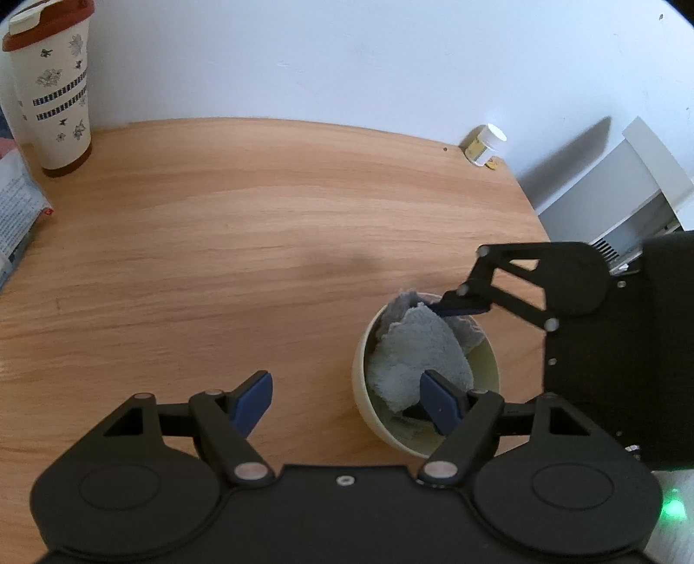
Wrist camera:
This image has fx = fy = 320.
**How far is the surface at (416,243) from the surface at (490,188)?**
8.6 inches

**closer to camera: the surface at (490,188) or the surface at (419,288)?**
the surface at (419,288)

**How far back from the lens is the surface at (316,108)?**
13.5 inches

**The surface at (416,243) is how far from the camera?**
13.1 inches

